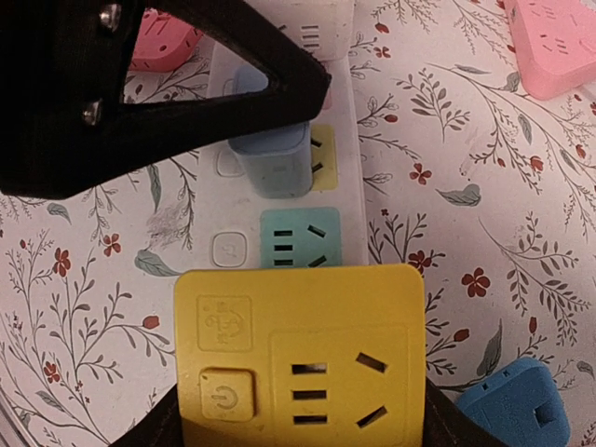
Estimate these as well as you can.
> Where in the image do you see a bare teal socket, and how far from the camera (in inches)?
x=298, y=238, 5 inches
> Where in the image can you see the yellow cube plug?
x=303, y=354
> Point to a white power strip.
x=204, y=215
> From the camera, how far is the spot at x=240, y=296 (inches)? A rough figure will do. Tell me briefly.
The spot at x=240, y=296 sits about 3 inches away.
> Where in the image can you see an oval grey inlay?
I don't see the oval grey inlay anywhere in the frame.
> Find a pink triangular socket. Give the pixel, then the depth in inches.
I don't see any pink triangular socket in this image.
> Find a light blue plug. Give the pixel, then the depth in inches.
x=275, y=158, 4 inches
